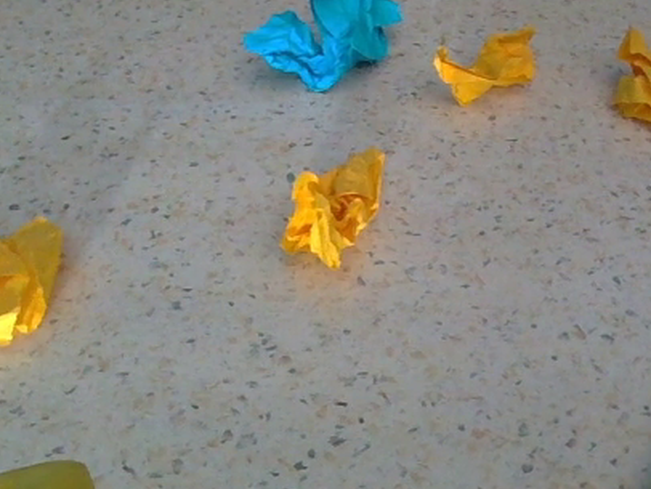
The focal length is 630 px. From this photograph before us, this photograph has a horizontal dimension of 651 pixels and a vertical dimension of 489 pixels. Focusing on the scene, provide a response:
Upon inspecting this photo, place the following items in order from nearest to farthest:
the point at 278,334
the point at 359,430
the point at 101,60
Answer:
the point at 359,430
the point at 278,334
the point at 101,60

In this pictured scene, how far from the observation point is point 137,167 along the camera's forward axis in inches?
9.83

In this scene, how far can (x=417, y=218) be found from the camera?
230 millimetres

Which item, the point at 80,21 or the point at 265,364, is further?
the point at 80,21

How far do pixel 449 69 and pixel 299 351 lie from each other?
144 mm

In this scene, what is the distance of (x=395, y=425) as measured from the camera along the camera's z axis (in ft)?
0.572

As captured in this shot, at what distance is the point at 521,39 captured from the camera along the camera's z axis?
0.279 metres

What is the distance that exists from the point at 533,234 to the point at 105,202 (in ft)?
0.514

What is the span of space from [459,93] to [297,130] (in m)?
0.073

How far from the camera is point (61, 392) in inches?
7.25

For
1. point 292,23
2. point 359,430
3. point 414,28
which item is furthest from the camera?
point 414,28

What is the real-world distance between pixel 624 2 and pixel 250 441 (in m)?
0.323

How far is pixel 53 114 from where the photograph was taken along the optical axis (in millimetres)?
272

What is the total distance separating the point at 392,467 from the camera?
0.166 m

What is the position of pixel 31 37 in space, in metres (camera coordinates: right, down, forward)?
(-0.138, -0.097, 0.313)

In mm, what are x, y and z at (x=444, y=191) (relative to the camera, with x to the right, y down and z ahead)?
(46, -20, 239)

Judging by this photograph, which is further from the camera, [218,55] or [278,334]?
[218,55]

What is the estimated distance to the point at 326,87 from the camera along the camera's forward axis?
280 millimetres

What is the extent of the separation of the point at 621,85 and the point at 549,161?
61 mm

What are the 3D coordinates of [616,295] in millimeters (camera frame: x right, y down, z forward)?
(100, 17, 204)

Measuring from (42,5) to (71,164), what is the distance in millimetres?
130

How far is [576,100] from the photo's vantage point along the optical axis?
281 mm
